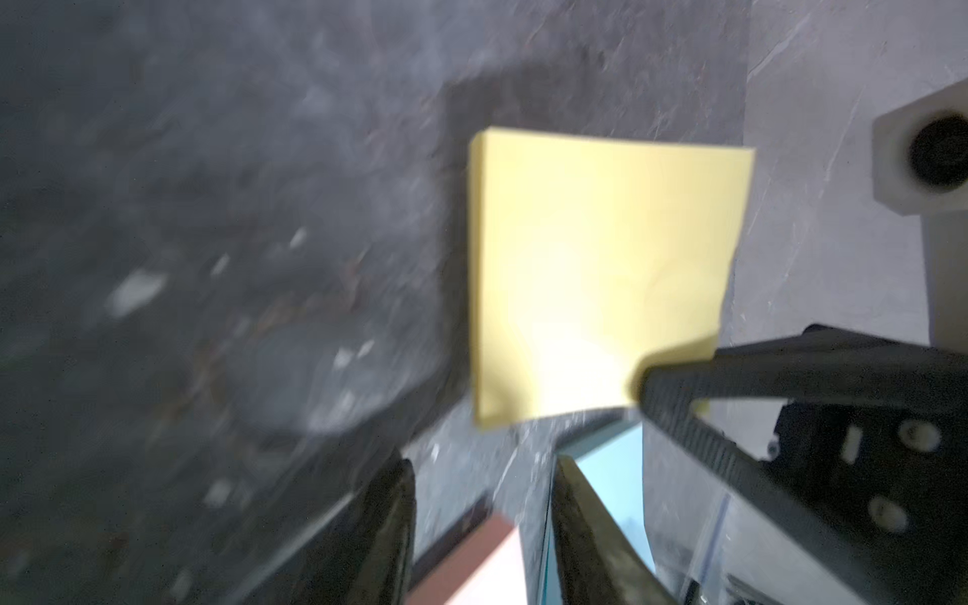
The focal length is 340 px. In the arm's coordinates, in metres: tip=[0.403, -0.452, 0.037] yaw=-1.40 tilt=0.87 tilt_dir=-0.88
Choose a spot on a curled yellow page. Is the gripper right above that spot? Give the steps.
Curled yellow page: at (603, 236)
Spot straight below the gripper: (451, 460)
Offset right in the image ≈ 0.022 m
Offset up in the image ≈ 0.064 m
Image right, in the arm's axes = (cos(yaw), sin(yaw)) = (cos(-1.40), sin(-1.40)) = (0.170, -0.985)
Image up, in the arm's axes = (-sin(yaw), cos(yaw)) = (0.985, 0.170)
Move = offset right × image right + offset up × image up = 0.022 × (0.170, -0.985) + 0.064 × (0.985, 0.170) = (0.067, -0.011) m
Goal = tip + move = (0.403, -0.452) + (0.067, -0.011) = (0.470, -0.463) m
Length of the move = √(0.067² + (-0.011)²) = 0.068 m
Lined up (within 0.02 m)? 0.068 ≥ 0.02, so no
